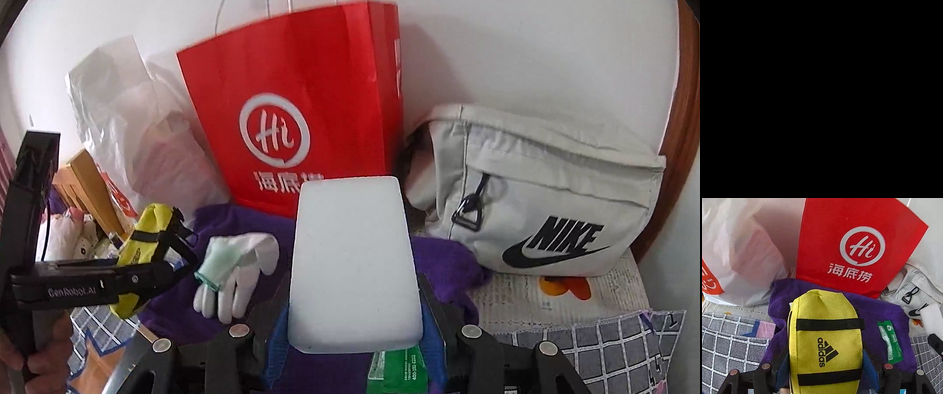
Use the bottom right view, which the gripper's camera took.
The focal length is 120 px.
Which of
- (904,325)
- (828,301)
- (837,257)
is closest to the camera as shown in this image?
(828,301)

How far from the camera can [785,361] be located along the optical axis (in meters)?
0.08

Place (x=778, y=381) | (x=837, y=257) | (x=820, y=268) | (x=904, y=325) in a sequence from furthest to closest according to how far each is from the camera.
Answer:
(x=904, y=325), (x=820, y=268), (x=837, y=257), (x=778, y=381)

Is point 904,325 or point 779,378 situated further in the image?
point 904,325

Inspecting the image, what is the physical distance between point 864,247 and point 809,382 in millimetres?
214

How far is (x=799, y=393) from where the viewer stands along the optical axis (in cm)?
7.0

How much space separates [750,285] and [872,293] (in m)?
0.28

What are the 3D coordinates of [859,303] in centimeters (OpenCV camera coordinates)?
(9.3, 1.7, 28.6)

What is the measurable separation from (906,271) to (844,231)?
0.21 meters

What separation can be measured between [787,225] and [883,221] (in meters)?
0.22

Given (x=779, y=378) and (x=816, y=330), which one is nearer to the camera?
(x=779, y=378)

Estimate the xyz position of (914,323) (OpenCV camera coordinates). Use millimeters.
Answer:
(348, 90, 337)

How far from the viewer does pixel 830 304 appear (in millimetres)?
111

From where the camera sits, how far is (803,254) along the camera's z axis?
0.704 ft

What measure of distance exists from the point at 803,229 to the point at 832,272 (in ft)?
0.35

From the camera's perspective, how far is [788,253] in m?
0.31

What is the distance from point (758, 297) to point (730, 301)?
0.222 ft

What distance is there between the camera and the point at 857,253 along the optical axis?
0.667 ft

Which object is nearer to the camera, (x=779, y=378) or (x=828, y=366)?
(x=779, y=378)

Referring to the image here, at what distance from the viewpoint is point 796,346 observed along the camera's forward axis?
8.7 cm

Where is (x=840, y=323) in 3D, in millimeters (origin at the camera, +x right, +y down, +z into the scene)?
(16, 25, 102)

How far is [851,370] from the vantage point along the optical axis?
0.08 metres

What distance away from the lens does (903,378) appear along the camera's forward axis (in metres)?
0.05
